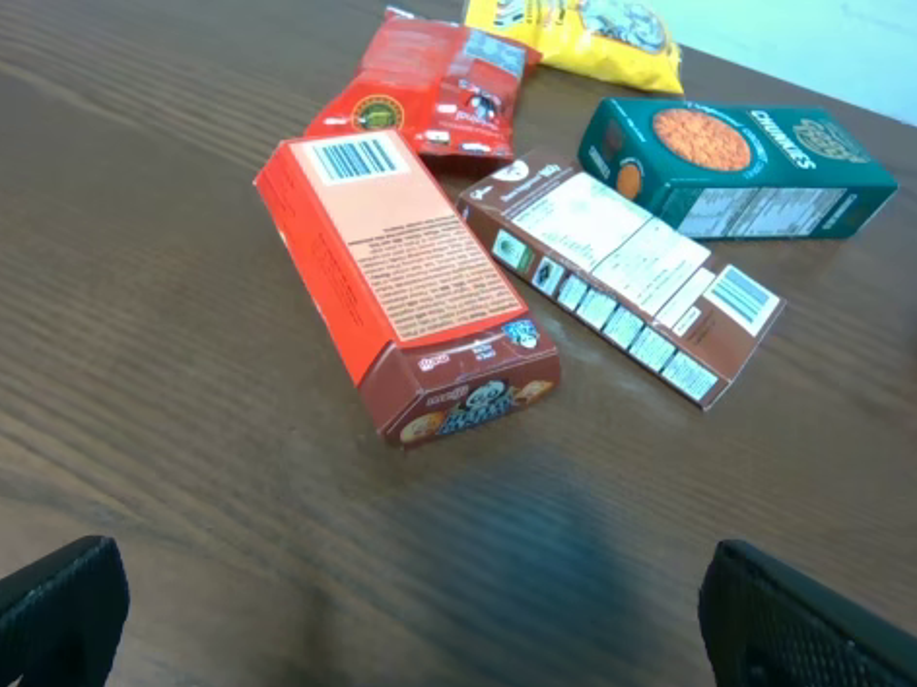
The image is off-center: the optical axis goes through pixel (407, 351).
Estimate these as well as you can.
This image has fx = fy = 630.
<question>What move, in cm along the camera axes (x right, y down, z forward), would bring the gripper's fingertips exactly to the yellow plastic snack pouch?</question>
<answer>(13.3, -25.0, 33.7)</answer>
